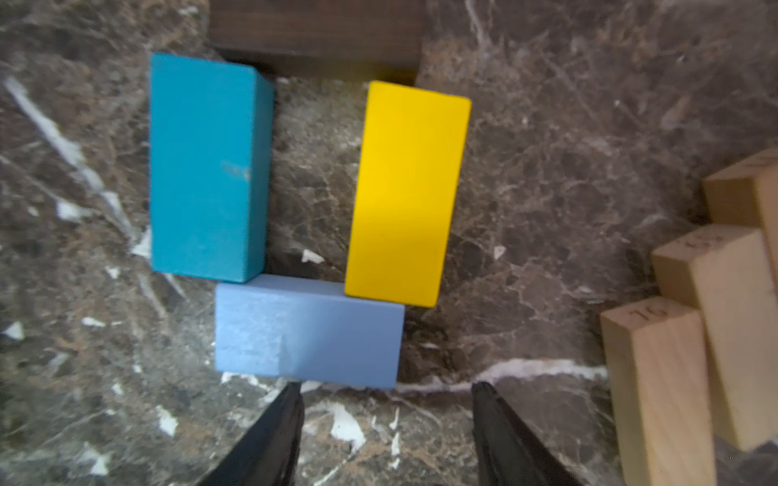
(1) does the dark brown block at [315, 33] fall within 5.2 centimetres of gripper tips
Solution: no
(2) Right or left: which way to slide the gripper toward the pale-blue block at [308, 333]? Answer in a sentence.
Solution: The answer is left.
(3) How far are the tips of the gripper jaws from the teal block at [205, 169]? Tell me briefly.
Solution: About 9.1 centimetres from the teal block at [205, 169].
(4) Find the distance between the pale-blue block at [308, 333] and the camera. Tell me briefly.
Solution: 8.9 centimetres from the camera.
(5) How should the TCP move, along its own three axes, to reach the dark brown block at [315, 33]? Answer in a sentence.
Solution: Move the gripper 2.1 centimetres left, 10.3 centimetres up and 3.1 centimetres forward.
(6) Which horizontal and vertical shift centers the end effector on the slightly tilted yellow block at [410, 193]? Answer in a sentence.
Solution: You'd go 0.6 centimetres right and 6.4 centimetres up.
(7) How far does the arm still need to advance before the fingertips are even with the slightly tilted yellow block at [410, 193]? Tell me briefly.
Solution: 1.7 centimetres more.
